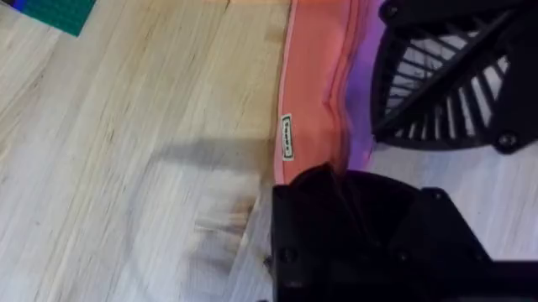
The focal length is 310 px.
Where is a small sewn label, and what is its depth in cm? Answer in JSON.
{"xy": [287, 117], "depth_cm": 22.7}
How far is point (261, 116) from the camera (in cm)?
28.9
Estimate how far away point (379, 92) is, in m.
0.184
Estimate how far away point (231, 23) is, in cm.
29.6
